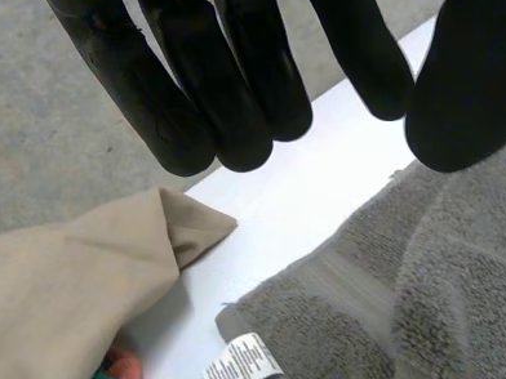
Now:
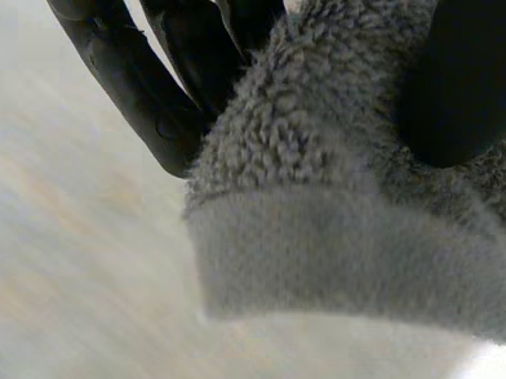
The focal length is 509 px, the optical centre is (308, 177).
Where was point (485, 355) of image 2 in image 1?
[218, 172]
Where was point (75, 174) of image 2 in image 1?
out of view
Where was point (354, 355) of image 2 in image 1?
[105, 146]
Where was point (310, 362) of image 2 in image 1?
[62, 142]
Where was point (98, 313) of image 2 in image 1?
out of view
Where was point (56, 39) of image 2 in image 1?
out of view
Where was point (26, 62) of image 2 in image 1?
out of view
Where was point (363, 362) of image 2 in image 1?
[112, 154]
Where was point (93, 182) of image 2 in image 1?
out of view
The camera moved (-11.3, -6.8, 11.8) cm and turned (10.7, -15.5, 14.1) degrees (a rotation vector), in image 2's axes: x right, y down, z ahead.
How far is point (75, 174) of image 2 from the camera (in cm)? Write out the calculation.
In image 1: out of view, so can't triangulate
Estimated depth ~ 49.8 cm
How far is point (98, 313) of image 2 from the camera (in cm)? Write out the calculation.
In image 1: out of view, so can't triangulate
Estimated depth ~ 48.9 cm
